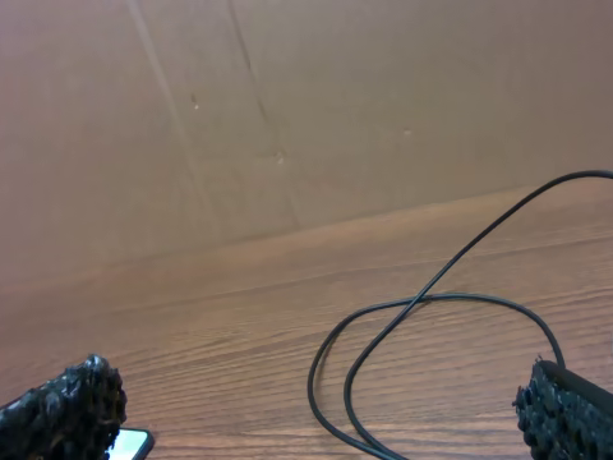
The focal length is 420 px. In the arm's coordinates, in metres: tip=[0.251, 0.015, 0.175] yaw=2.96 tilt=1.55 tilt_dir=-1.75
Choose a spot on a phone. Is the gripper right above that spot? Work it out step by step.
Phone: pixel (141, 438)
Where the gripper would land: below the image
Offset right in the image ≈ -0.206 m
Offset up in the image ≈ 0.157 m
Image right, in the arm's axes = (cos(yaw), sin(yaw)) = (cos(2.96), sin(2.96)) = (-0.984, 0.181)
Image up, in the arm's axes = (-sin(yaw), cos(yaw)) = (-0.181, -0.984)
Move = offset right · image right + offset up · image up = -0.206 · (-0.984, 0.181) + 0.157 · (-0.181, -0.984) = (0.174, -0.192) m
Goal = tip + move = (0.251, 0.015) + (0.174, -0.192) = (0.425, -0.177) m
Distance to move = √(0.174² + (-0.192)²) = 0.259 m
Lined up (within 0.02 m)? 0.259 ≥ 0.02, so no
